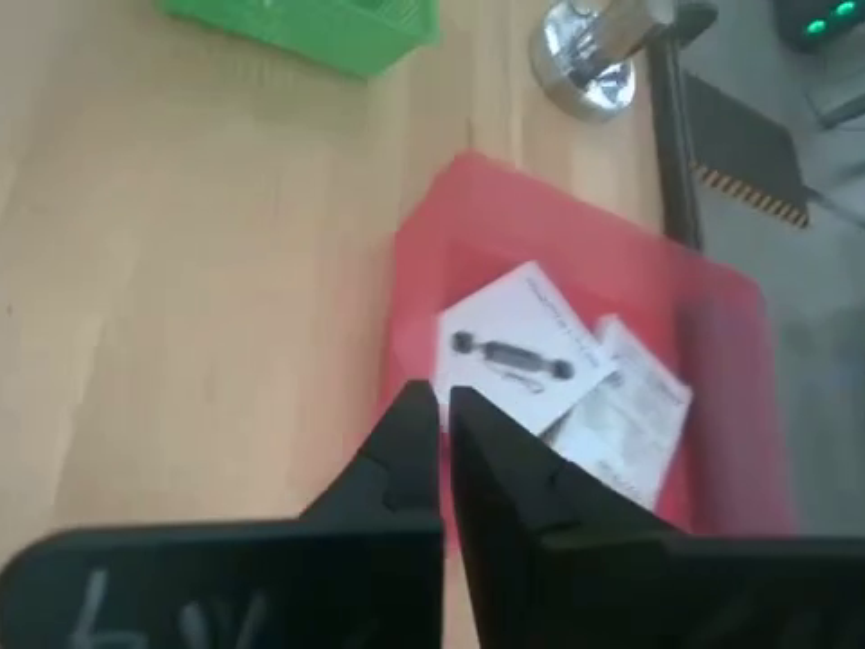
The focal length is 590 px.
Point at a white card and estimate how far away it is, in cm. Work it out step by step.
Position in the image: (518, 348)
Opposite edges: (463, 299), (556, 421)
Span in pixels = sqrt((556 - 463)**2 + (421 - 299)**2) = 153 px
Real span ~ 8.7 cm
Depth = focal length * real span / span in pixels = 590 * 8.7 / 153 = 33.5 cm
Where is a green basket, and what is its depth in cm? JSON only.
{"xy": [354, 35], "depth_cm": 31.8}
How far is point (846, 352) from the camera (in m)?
2.258
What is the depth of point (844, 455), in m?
2.041
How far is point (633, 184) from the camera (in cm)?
47.1
